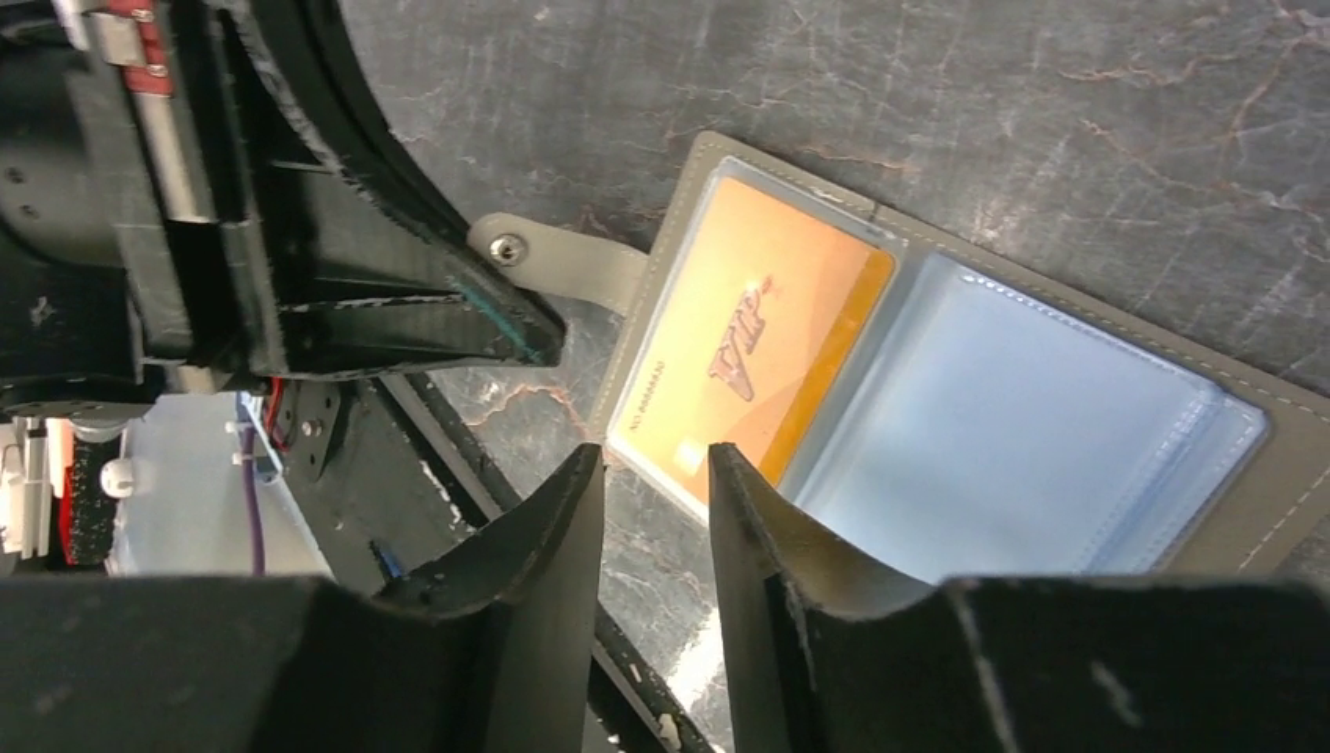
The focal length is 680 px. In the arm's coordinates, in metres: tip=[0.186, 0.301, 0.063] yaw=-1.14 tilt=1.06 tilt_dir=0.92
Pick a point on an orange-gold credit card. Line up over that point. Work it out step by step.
Orange-gold credit card: pixel (778, 286)
Spot straight below the gripper: (763, 441)
Gap right in the picture ≈ 0.007 m
Gap up in the picture ≈ 0.041 m
Picture right, in the arm's axes = (cos(yaw), sin(yaw)) = (cos(-1.14), sin(-1.14)) = (0.418, -0.909)
Picture up, in the arm's axes = (-sin(yaw), cos(yaw)) = (0.909, 0.418)
Move = gap right · picture right + gap up · picture up = 0.007 · (0.418, -0.909) + 0.041 · (0.909, 0.418) = (0.040, 0.011) m
Target = tip + move = (0.186, 0.301) + (0.040, 0.011) = (0.226, 0.312) m
Length of the move = √(0.040² + 0.011²) = 0.041 m
Lined up to begin with (within 0.02 m)? 0.041 ≥ 0.02, so no
